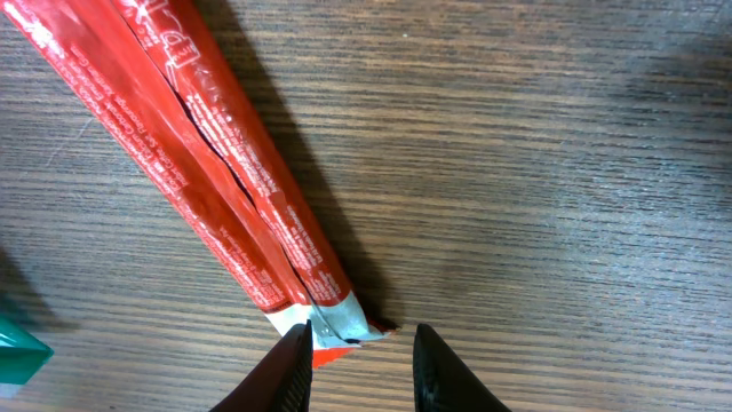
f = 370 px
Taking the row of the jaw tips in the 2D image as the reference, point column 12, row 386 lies below it.
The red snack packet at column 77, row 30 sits 8.8 cm from the gripper's fingertips.
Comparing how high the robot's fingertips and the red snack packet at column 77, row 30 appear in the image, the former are lower.
